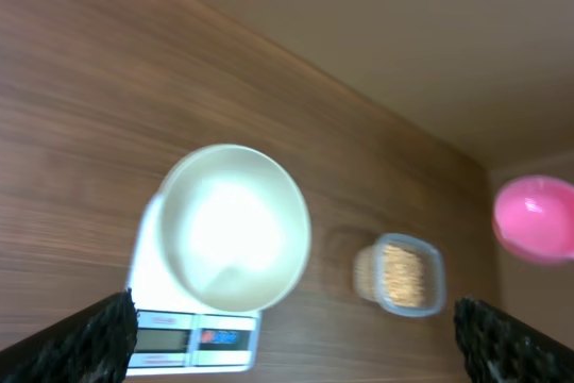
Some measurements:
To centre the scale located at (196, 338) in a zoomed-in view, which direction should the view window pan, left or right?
left

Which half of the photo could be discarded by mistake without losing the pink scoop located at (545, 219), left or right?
left

